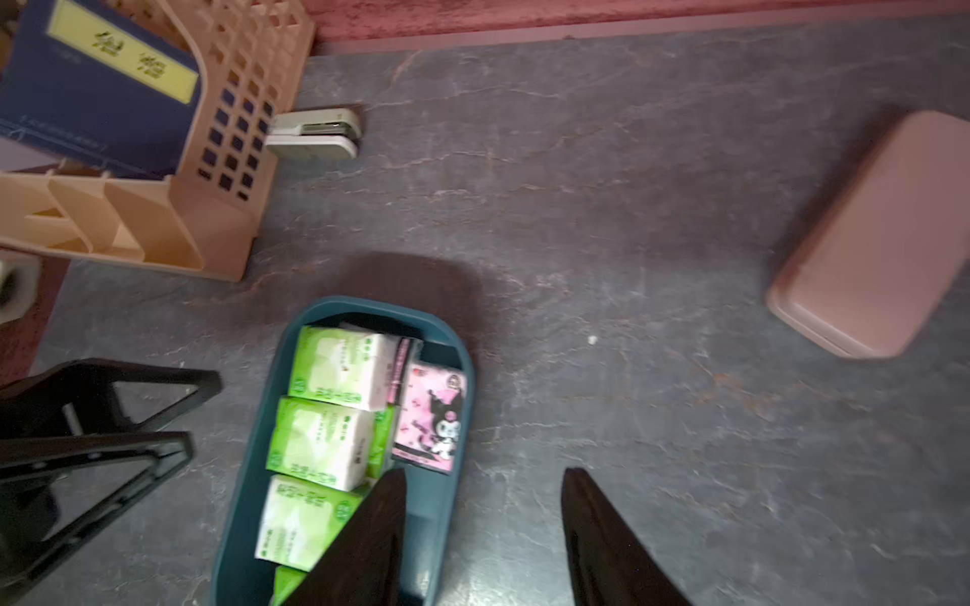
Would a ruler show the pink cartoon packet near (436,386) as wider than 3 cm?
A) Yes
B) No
A) Yes
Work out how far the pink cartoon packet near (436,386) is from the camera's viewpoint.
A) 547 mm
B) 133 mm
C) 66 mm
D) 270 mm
D) 270 mm
